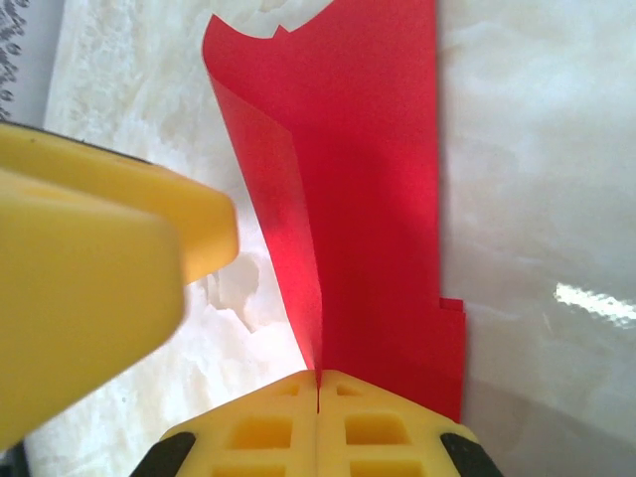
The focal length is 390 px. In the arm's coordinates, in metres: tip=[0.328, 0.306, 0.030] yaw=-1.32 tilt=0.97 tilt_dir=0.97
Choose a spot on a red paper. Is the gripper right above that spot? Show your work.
Red paper: at (328, 101)
Spot straight below the gripper: (365, 383)
Gap right in the image ≈ -0.006 m
Gap up in the image ≈ 0.084 m
Image right, in the arm's axes = (cos(yaw), sin(yaw)) = (cos(-1.32), sin(-1.32)) = (0.248, -0.969)
Image up, in the arm's axes = (-sin(yaw), cos(yaw)) = (0.969, 0.248)
Move = gap right * image right + gap up * image up = -0.006 * (0.248, -0.969) + 0.084 * (0.969, 0.248) = (0.080, 0.027) m
Target = tip + move = (0.328, 0.306) + (0.080, 0.027) = (0.408, 0.333) m
Distance to move = sqrt(0.080^2 + 0.027^2) = 0.084 m
Lined up (within 0.02 m)? 0.084 >= 0.02, so no
